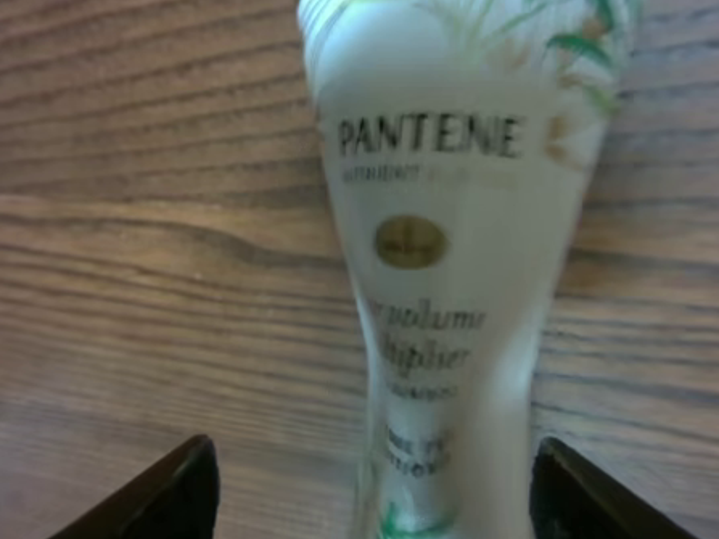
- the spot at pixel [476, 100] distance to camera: 8.1 cm
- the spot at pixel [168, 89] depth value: 13.6 cm
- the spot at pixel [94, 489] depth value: 18.6 cm
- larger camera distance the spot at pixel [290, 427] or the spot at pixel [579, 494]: the spot at pixel [290, 427]
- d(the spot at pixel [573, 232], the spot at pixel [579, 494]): 6.3 cm
